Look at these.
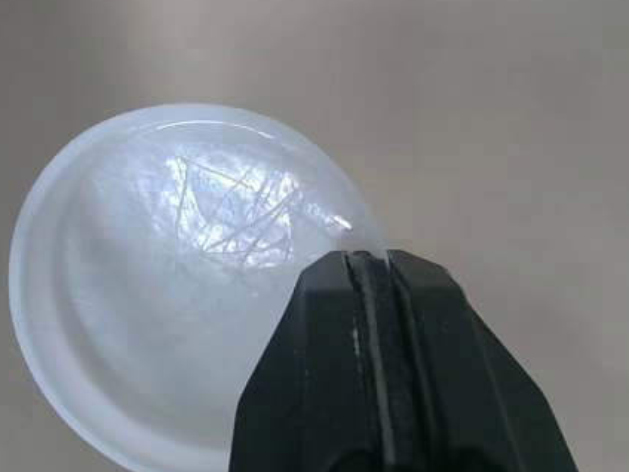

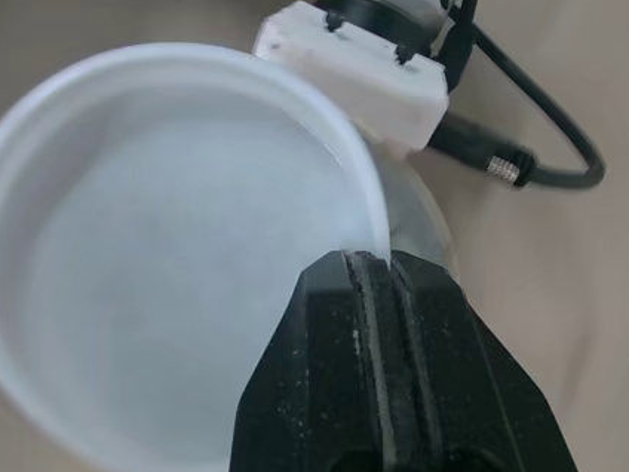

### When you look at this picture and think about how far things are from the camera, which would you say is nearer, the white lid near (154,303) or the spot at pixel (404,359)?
the spot at pixel (404,359)

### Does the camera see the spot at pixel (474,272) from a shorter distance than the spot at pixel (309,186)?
no

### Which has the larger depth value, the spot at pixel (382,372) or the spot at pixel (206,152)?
the spot at pixel (206,152)

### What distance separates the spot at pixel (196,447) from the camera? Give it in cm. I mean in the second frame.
10.2 cm

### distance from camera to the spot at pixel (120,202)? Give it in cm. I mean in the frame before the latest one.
10.6 cm

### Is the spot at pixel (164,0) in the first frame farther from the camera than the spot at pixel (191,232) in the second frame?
yes

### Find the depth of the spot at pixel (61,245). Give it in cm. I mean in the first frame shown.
10.6 cm

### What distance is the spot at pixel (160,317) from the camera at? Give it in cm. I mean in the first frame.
10.7 cm

